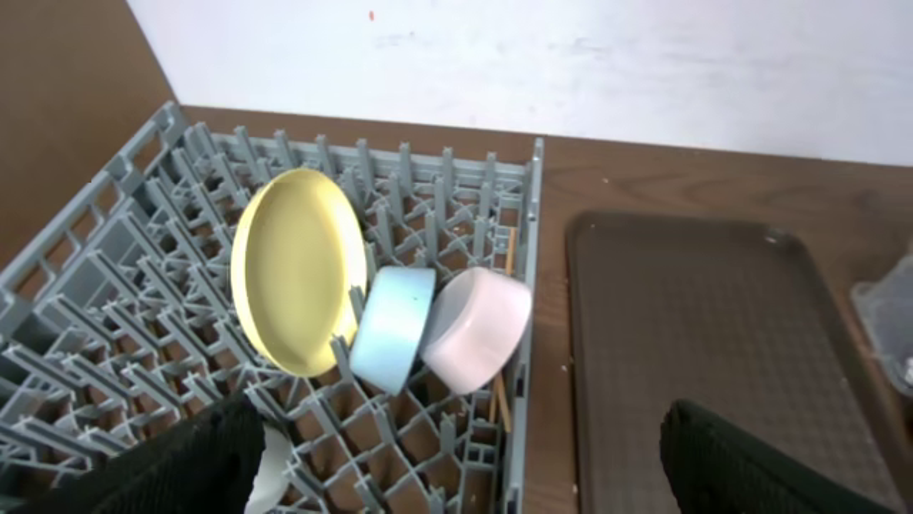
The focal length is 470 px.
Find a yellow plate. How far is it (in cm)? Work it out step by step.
Location: (300, 264)
Edges: (298, 169), (298, 374)
Size in pixels = 374 − 169 = 205 px
True size ≈ 17.7 cm
Distance from the camera = focal length × true size ÷ size in pixels = 470 × 17.7 ÷ 205 = 40.6 cm
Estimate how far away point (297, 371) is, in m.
0.391
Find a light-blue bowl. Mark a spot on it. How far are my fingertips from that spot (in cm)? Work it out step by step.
Where the fingertips would meet: pixel (455, 421), depth ≈ 9.5 cm
Light-blue bowl: pixel (394, 316), depth ≈ 36.8 cm
Ahead = object depth − fingertip depth = 36.8 − 9.5 = 27.3 cm
Right of the fingertips ≈ -5.1 cm
Down from the fingertips ≈ 1.3 cm
Total distance = √(ahead² + right² + down²) = √(27.3² + (-5.1)² + 1.3²) = 27.8 cm
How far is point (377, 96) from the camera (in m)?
0.712
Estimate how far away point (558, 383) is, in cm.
47.1
